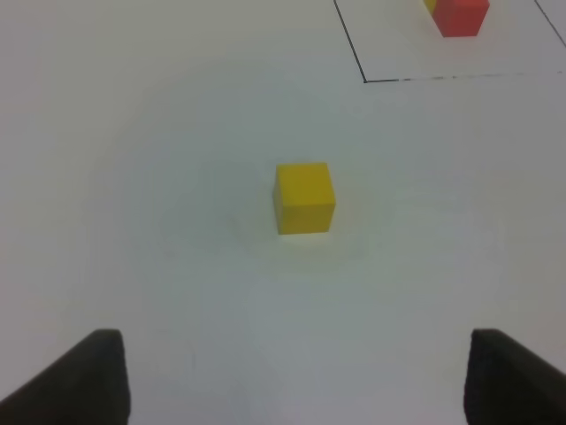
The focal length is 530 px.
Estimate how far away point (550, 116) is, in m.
0.529
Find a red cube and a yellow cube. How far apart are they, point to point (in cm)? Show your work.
Red cube: at (458, 18), depth ≈ 57.8 cm
Yellow cube: at (303, 192), depth ≈ 39.6 cm
Offset across the image ≈ 25.8 cm
Depth offset = 57.8 − 39.6 = 18.2 cm
Straight-line distance = √(offset across the image² + depth offset²) = √(25.8² + 18.2²) = 31.6 cm
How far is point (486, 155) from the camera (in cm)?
49.1
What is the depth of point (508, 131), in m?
0.512
